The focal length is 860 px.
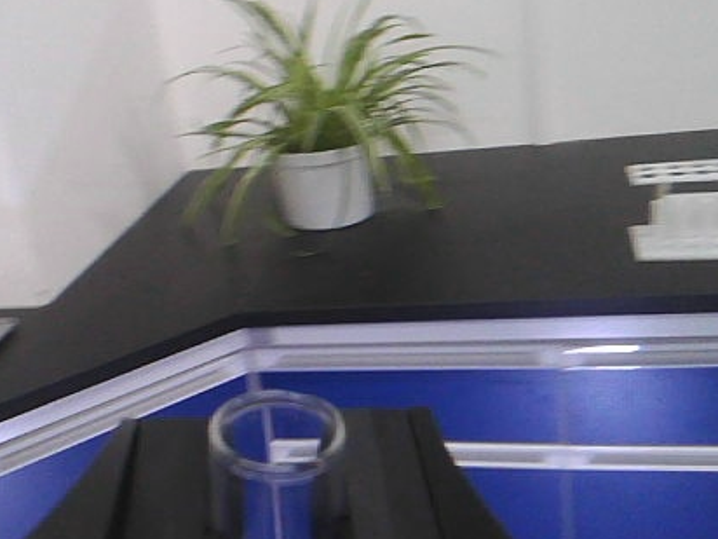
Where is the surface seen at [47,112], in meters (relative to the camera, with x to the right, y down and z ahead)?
(-0.453, -0.229, 1.220)

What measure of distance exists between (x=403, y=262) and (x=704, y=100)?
2.660 feet

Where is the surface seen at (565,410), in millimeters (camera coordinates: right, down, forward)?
(261, 181, 1139)

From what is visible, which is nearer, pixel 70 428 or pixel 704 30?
pixel 70 428

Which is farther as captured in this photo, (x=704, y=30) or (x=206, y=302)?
(x=704, y=30)

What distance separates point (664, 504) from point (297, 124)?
28.66 inches

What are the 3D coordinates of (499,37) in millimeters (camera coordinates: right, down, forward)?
(265, -442, 1678)

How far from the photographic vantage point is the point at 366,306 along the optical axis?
108.6cm

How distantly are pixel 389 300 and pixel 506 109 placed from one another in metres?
0.768

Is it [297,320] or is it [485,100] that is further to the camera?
[485,100]

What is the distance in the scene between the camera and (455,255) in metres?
1.216

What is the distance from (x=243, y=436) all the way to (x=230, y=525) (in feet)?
0.044

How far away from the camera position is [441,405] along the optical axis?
1.159 meters

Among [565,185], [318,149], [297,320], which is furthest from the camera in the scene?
[565,185]

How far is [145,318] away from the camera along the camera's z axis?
3.637 feet

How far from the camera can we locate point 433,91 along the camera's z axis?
5.668 feet

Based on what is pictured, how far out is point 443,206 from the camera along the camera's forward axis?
142.3 cm

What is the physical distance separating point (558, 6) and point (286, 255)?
0.761m

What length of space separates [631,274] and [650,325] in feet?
0.229

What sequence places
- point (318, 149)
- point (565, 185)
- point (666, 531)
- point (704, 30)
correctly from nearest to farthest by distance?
1. point (666, 531)
2. point (318, 149)
3. point (565, 185)
4. point (704, 30)

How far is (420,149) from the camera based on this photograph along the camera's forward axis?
1773mm

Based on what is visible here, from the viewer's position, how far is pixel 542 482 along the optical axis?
46.54 inches

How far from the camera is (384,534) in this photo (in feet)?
0.287
